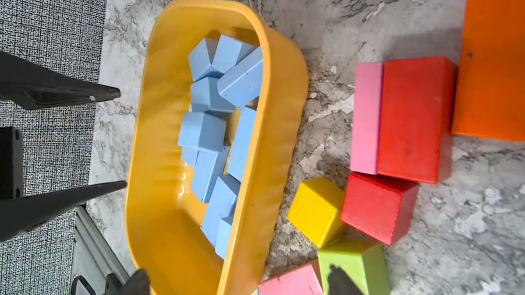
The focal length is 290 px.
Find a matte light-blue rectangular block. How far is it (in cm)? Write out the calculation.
Location: (239, 144)
Edge pixels: (234, 177), (248, 107)
Size in the image = sqrt((248 - 234)^2 + (177 - 107)^2) = 71 px
Actual size ≈ 6.2 cm
Depth = focal length * actual size / size in the image = 290 * 6.2 / 71 = 25.3 cm
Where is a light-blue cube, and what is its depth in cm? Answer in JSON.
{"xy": [233, 49], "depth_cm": 25.2}
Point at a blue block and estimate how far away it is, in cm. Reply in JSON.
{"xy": [203, 128], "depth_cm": 28.0}
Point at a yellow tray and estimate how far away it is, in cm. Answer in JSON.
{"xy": [201, 285], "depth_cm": 27.9}
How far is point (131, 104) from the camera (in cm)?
48.1
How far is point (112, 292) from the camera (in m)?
0.486
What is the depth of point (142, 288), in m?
0.089
